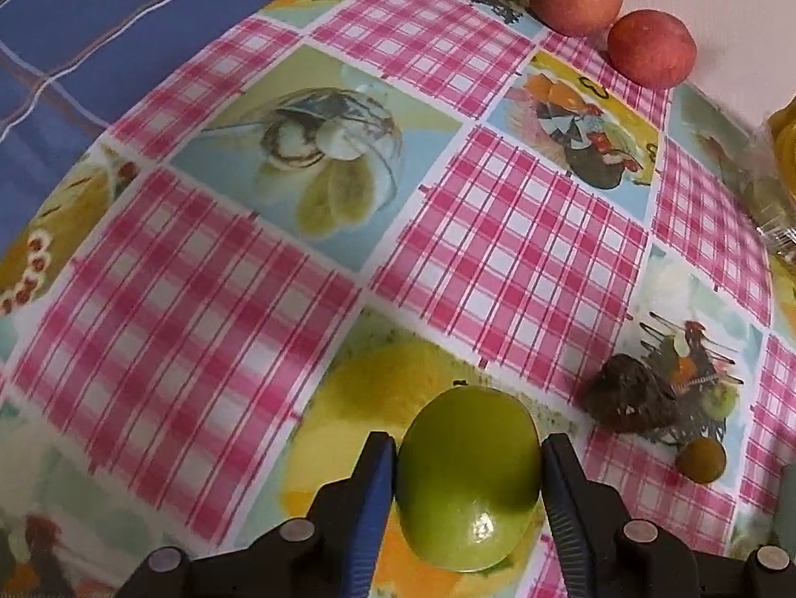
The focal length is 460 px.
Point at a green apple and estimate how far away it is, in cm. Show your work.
Position in the image: (469, 459)
Endpoints: (397, 474), (539, 483)
Apparent size = sqrt((539 - 397)^2 + (483 - 474)^2) = 142 px
Physical size ≈ 3.4 cm
Distance from the camera = focal length * physical size / apparent size = 460 * 3.4 / 142 = 11.0 cm
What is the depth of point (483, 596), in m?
0.167
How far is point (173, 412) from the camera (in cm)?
15.0
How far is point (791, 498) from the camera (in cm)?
22.8
